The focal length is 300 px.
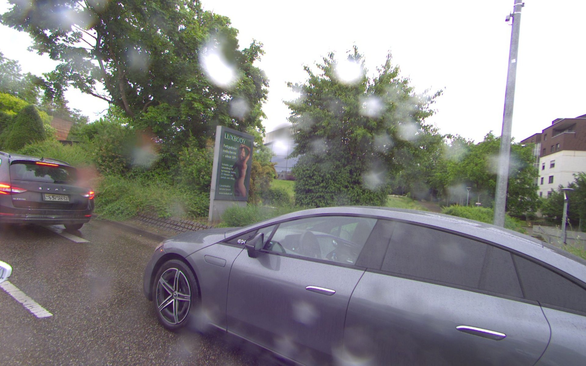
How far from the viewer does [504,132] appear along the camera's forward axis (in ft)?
17.4

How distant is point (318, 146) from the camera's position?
7.69 m

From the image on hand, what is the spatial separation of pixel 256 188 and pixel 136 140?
4.96 m

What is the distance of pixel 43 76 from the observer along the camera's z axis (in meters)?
13.7

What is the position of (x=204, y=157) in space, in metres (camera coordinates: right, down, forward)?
(-3.02, -1.10, 10.14)

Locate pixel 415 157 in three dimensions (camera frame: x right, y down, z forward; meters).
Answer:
(3.14, -0.84, 7.81)

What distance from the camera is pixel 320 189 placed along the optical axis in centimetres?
741

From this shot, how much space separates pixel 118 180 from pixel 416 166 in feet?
29.0

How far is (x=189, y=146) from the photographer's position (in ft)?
34.3

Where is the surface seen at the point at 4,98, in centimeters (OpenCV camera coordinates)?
(-3613, -1107, 3748)

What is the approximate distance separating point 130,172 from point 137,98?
280 cm

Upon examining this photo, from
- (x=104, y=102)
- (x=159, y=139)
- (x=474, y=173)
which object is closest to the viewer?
(x=159, y=139)

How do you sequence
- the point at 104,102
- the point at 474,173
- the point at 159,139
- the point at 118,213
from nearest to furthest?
the point at 118,213 < the point at 159,139 < the point at 104,102 < the point at 474,173

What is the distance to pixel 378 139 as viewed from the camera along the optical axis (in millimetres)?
6435

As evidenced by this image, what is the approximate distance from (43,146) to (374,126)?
20988mm

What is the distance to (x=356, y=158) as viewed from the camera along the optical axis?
7.45 m

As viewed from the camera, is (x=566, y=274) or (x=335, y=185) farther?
(x=335, y=185)

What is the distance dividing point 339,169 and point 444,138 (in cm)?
256

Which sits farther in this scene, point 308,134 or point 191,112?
point 191,112

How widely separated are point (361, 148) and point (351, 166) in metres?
0.47

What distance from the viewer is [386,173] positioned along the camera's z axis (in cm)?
822

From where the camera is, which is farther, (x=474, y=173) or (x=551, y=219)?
(x=551, y=219)

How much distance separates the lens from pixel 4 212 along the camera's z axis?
5151mm
